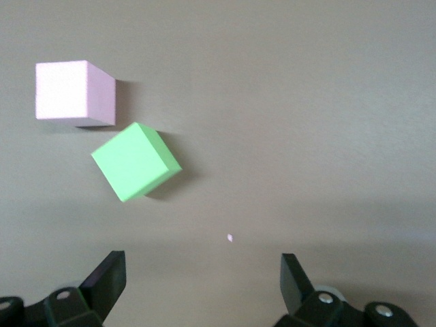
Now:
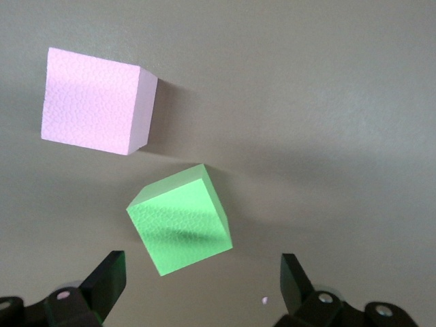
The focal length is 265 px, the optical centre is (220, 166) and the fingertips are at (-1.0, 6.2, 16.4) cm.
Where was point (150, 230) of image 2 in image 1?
[108, 165]
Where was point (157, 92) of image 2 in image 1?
[116, 88]
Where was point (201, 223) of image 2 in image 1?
[142, 154]
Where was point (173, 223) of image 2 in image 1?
[124, 158]
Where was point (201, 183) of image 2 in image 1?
[138, 127]
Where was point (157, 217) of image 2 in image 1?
[111, 156]
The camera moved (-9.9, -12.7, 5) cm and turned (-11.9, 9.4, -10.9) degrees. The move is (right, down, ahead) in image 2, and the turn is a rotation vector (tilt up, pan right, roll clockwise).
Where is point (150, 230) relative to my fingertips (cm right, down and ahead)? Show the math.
Same point in image 1: (108, 165)
Lens distortion: small
With the camera's turn undone = (108, 165) rotated by (11.9, -9.4, 10.9) degrees = (56, 78)
Disparity in y = 78 - 230 = -152 px
Pixels from centre = 78 - 166 = -88 px
Depth = (focal length · move down - pixels from centre · move ahead) / disparity = (265 · (-12.7) - (-88) · 5) / (-152) = (-3365.5 - (-440)) / (-152) = -2925.5 / (-152) = 19.2 cm
Right of the camera = (x - centre x) · depth / focal length = (150 - 220) · 19.2 / 265 = -5.1 cm
Down from the camera = (y - centre y) · depth / focal length = (230 - 166) · 19.2 / 265 = 4.6 cm
Offset = (right, down, depth) - fingertips = (-5.1, 4.6, 19.2) - (-1.0, 6.2, 16.4) = (-4.1, -1.6, 2.8) cm
If I closed now, would that point be between the fingertips? no
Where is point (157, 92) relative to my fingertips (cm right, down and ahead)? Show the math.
Same point in image 1: (116, 88)
Lens distortion: small
With the camera's turn undone = (116, 88) rotated by (11.9, -9.4, 10.9) degrees = (74, -14)
Disparity in y = -14 - 92 = -106 px
Pixels from centre = -14 - 166 = -180 px
Depth = (focal length · move down - pixels from centre · move ahead) / disparity = (265 · (-12.7) - (-180) · 5) / (-106) = (-3365.5 - (-900)) / (-106) = -2465.5 / (-106) = 23.3 cm
Right of the camera = (x - centre x) · depth / focal length = (157 - 220) · 23.3 / 265 = -5.5 cm
Down from the camera = (y - centre y) · depth / focal length = (92 - 166) · 23.3 / 265 = -6.5 cm
Offset = (right, down, depth) - fingertips = (-5.5, -6.5, 23.3) - (-1.0, 6.2, 16.4) = (-4.5, -12.7, 6.9) cm
If I closed now, would that point be between the fingertips? no
